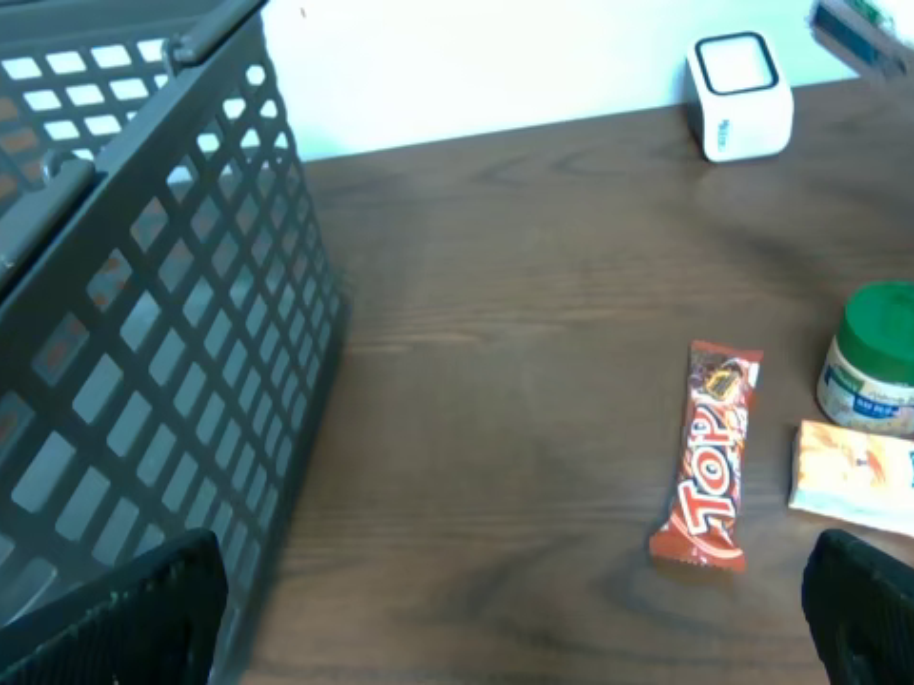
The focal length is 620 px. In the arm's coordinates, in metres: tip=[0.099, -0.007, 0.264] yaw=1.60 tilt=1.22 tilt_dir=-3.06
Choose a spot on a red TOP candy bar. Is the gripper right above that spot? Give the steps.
Red TOP candy bar: pixel (692, 541)
Going straight down, the gripper lands: below the picture
Gap right in the picture ≈ 0.074 m
Gap up in the picture ≈ 0.127 m
Picture right, in the arm's axes = (cos(yaw), sin(yaw)) = (cos(1.60), sin(1.60)) = (-0.029, 1.000)
Picture up, in the arm's axes = (-sin(yaw), cos(yaw)) = (-1.000, -0.029)
Move = gap right · picture right + gap up · picture up = 0.074 · (-0.029, 1.000) + 0.127 · (-1.000, -0.029) = (-0.129, 0.070) m
Goal = tip + move = (0.099, -0.007) + (-0.129, 0.070) = (-0.030, 0.063) m
Length of the move = √((-0.129)² + 0.070²) = 0.147 m
Lined up (within 0.02 m)? 0.147 ≥ 0.02, so no
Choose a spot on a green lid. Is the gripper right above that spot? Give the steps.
Green lid: pixel (905, 330)
Going straight down, the gripper lands: below the picture
Gap right in the picture ≈ 0.208 m
Gap up in the picture ≈ 0.214 m
Picture right, in the arm's axes = (cos(yaw), sin(yaw)) = (cos(1.60), sin(1.60)) = (-0.029, 1.000)
Picture up, in the arm's axes = (-sin(yaw), cos(yaw)) = (-1.000, -0.029)
Move = gap right · picture right + gap up · picture up = 0.208 · (-0.029, 1.000) + 0.214 · (-1.000, -0.029) = (-0.220, 0.202) m
Goal = tip + move = (0.099, -0.007) + (-0.220, 0.202) = (-0.121, 0.195) m
Length of the move = √((-0.220)² + 0.202²) = 0.299 m
Lined up (within 0.02 m)? 0.299 ≥ 0.02, so no
